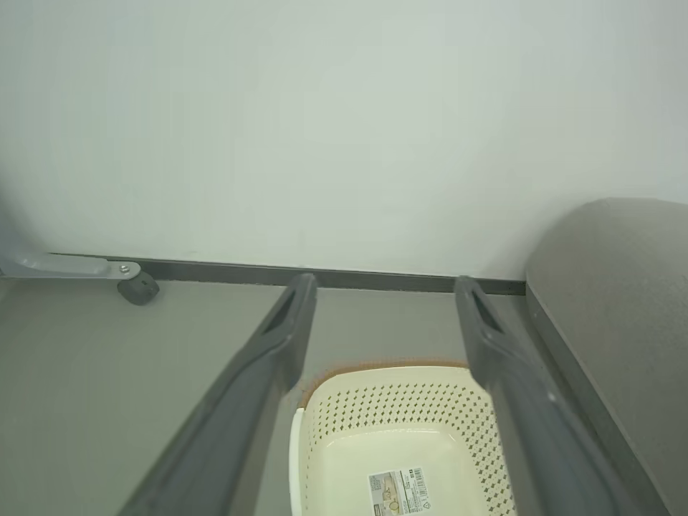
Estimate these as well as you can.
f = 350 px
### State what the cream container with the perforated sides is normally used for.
Holding or carrying things

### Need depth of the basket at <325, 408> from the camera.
about 18.9 inches

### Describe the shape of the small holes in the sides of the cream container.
Small and round

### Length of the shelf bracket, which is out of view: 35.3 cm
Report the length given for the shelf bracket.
The shelf bracket is 35.3 cm long.

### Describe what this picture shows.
A cream plastic basket with a label inside sits on a grey floor between two gripper fingers, with a white wall behind, a rounded grey object on the right and a caster wheel on the left.

